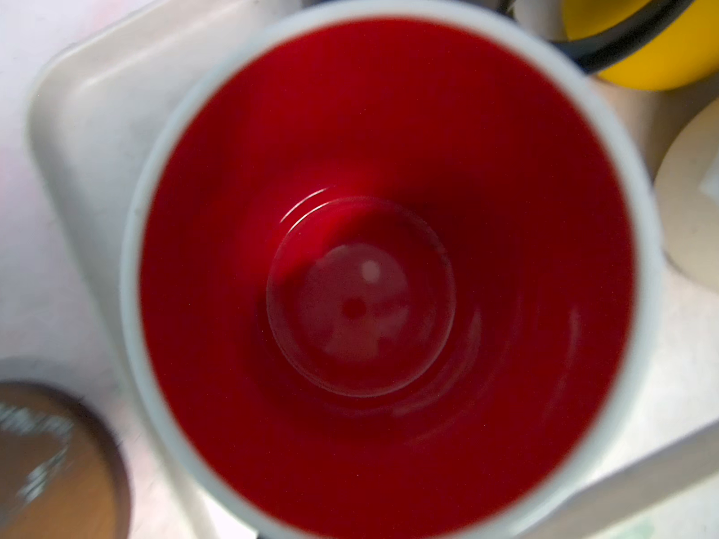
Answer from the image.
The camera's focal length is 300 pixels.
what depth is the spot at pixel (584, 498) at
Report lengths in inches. 5.5 inches.
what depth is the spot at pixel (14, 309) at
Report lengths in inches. 4.8 inches.
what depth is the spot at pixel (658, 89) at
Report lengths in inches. 5.9 inches.
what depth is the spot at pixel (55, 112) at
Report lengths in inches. 5.2 inches.
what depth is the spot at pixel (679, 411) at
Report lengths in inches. 5.8 inches.
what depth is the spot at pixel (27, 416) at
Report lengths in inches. 4.3 inches.
